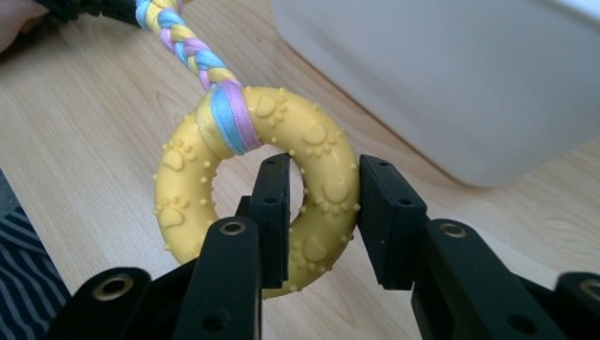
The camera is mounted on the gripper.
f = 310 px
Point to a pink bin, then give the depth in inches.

No pink bin in view, so I can't say.

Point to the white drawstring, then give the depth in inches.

I don't see a white drawstring.

Do you see a white bin anywhere? Answer yes or no.

yes

